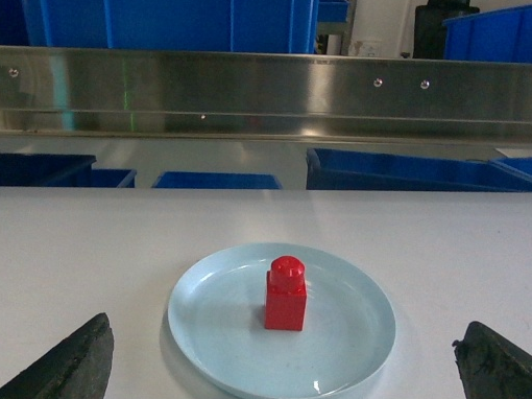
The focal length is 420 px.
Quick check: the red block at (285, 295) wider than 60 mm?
No.

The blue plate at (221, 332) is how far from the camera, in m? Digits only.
0.336

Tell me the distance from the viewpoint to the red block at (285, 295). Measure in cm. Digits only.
31.9

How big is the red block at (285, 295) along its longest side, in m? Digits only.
0.060

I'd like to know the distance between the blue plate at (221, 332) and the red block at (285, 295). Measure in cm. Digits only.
6.2

